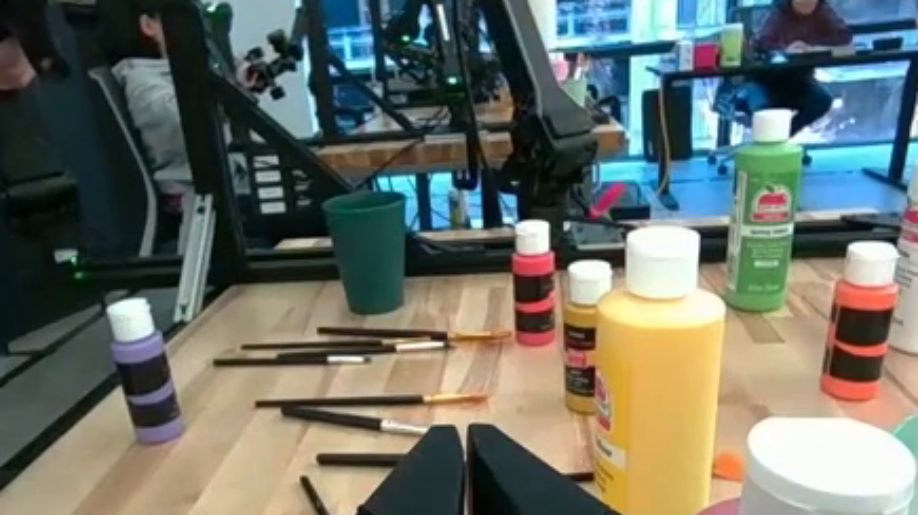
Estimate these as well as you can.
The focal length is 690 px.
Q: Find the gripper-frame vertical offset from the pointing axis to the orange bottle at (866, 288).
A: Down 5.8 centimetres
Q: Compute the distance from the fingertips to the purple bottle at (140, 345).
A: Roughly 39.7 centimetres
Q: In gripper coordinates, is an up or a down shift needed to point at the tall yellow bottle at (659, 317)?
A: Down
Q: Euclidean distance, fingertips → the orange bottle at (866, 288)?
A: Roughly 41.5 centimetres
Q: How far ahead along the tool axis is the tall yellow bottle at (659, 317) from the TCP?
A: Roughly 15.1 centimetres
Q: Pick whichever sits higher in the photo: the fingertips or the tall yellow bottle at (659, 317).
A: The tall yellow bottle at (659, 317)
